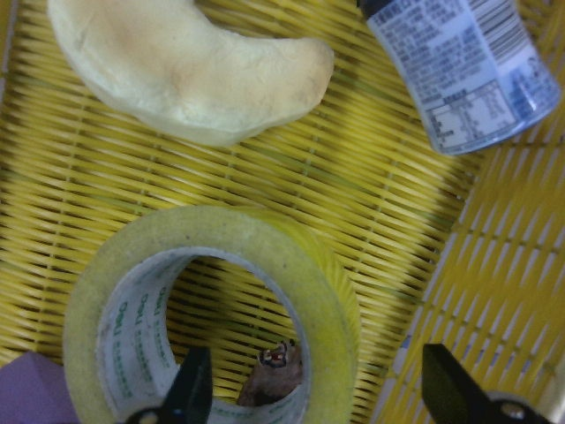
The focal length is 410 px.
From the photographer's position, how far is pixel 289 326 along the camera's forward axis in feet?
0.693

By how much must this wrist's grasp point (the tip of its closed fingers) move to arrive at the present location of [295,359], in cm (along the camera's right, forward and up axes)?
(-0.7, 2.8, -0.9)

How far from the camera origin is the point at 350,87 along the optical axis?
183mm

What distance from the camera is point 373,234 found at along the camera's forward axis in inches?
7.90

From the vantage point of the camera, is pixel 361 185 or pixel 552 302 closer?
pixel 552 302

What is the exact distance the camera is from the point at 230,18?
0.172 metres

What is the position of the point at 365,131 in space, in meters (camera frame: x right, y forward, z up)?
(0.037, 0.188, 0.038)

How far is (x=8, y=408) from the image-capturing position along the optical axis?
163 millimetres

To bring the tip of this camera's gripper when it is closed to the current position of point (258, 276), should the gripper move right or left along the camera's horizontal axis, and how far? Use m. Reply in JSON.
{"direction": "left", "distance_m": 0.021}

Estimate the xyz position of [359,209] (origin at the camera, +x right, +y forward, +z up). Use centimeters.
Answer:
(3.7, 19.8, 0.2)

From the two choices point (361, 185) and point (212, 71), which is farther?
point (361, 185)

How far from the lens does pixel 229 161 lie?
0.187 metres

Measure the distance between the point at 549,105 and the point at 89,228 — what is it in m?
0.195

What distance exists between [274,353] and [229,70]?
0.125 meters

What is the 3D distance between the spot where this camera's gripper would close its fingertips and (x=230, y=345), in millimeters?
64

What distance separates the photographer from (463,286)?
0.191m

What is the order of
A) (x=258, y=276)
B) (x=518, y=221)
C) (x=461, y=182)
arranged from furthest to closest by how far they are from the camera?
(x=461, y=182), (x=518, y=221), (x=258, y=276)

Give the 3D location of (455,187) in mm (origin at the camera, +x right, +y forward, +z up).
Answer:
(83, 197, 12)

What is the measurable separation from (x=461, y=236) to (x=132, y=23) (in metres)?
0.167

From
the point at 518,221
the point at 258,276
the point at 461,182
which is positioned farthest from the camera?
the point at 461,182

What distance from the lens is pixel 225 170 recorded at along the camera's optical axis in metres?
0.188

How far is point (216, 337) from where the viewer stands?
20.8cm

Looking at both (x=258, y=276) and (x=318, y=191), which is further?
(x=318, y=191)

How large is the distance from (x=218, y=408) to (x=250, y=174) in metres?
0.108

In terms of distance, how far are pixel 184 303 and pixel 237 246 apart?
84mm

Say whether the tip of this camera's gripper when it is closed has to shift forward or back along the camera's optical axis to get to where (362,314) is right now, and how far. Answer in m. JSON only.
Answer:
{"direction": "forward", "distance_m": 0.051}

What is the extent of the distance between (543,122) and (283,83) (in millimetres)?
110
